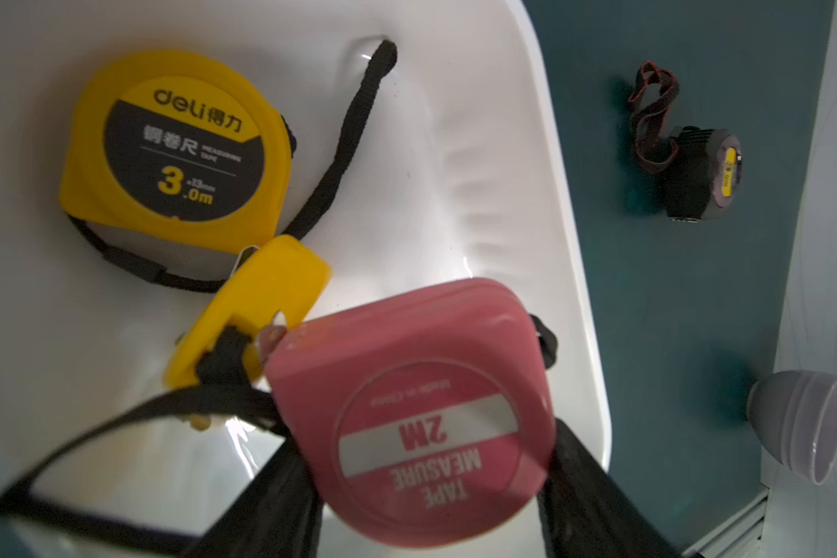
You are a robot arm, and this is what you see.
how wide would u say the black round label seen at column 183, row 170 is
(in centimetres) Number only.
2.6

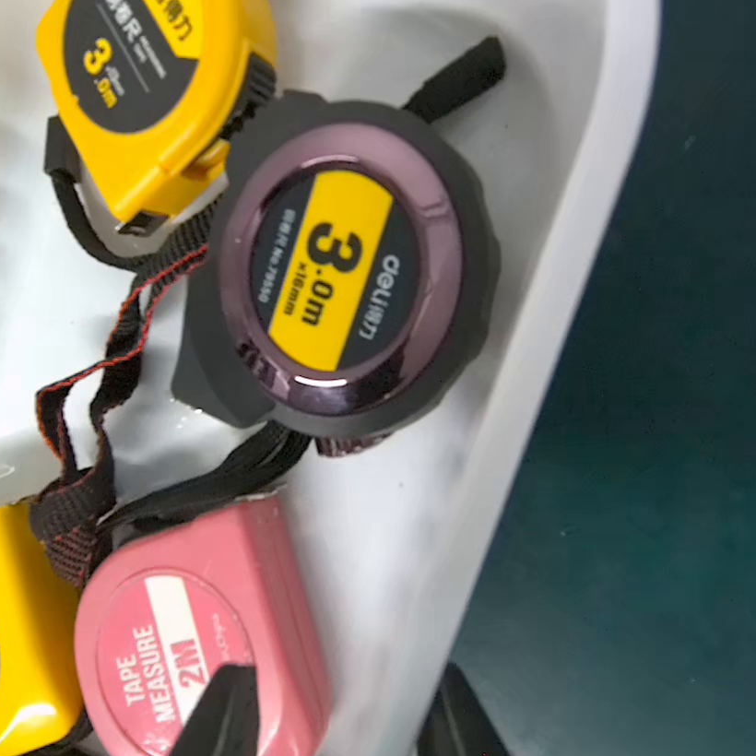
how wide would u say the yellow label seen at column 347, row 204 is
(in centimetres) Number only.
1.5

